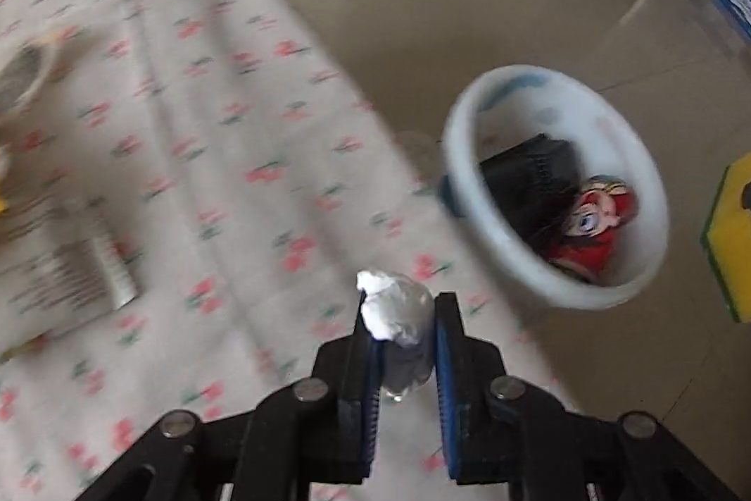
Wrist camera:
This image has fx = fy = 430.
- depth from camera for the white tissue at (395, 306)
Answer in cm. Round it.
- ~11 centimeters
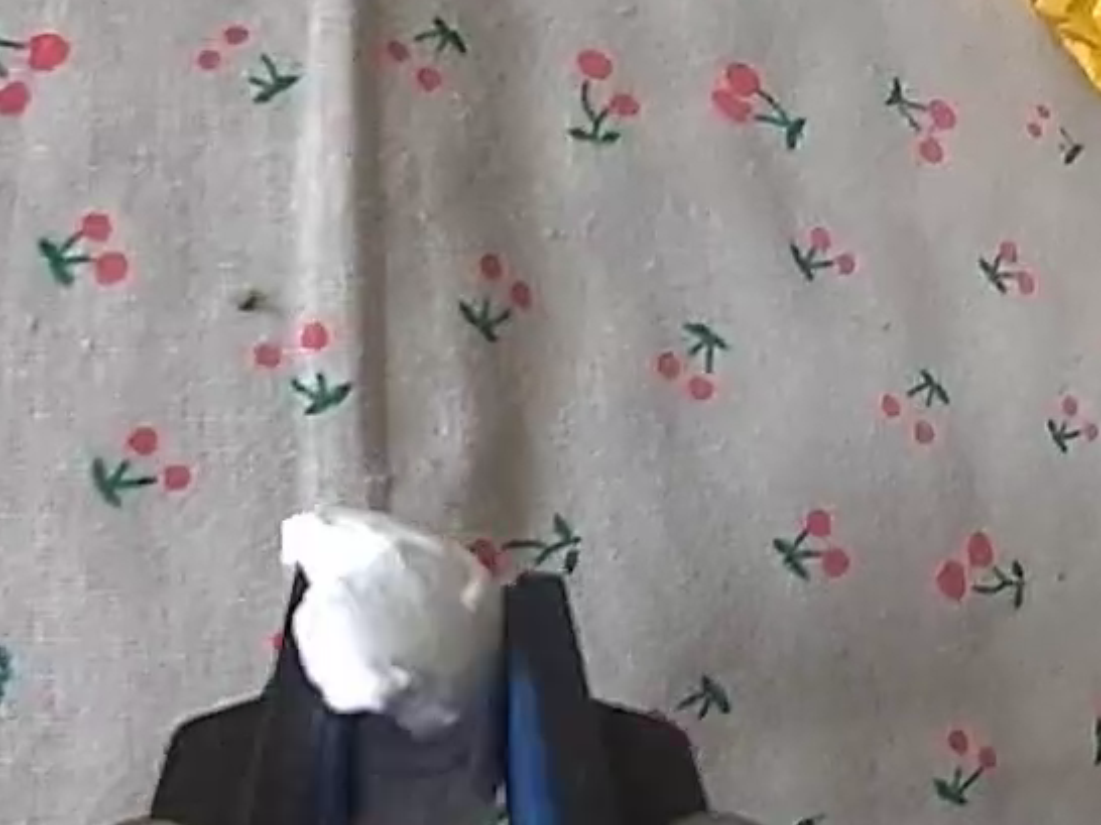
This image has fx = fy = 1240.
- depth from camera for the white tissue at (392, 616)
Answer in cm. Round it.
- ~10 centimeters
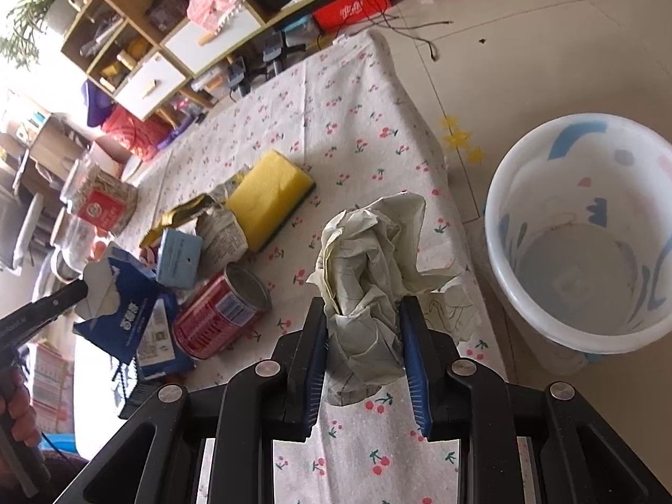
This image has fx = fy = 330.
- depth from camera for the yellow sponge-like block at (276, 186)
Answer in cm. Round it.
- ~29 centimeters
